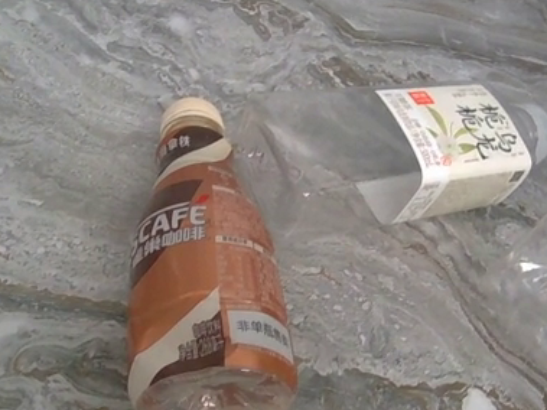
Q1. Are the camera and pixel column 355, row 263 separated by more than 12 cm? (yes/no)
A1. Yes.

Q2. Which of these two is further from the camera: pixel column 331, row 65, pixel column 422, row 318?
A2. pixel column 331, row 65

Q3. Of pixel column 481, row 147 and pixel column 22, row 371, which is a longer way from the camera?
A3. pixel column 481, row 147

Q4. Quick one: depth of pixel column 119, row 224 (cm)? Leave out the unit.
A4. 27.0

Q5. What's the depth to pixel column 293, row 189 (cm)? Leave out the unit.
A5. 26.0

Q6. Estimate the real-world distance between pixel column 119, row 224 and pixel column 22, row 371. I need it in cm. Leave out the unit.
A6. 8.2

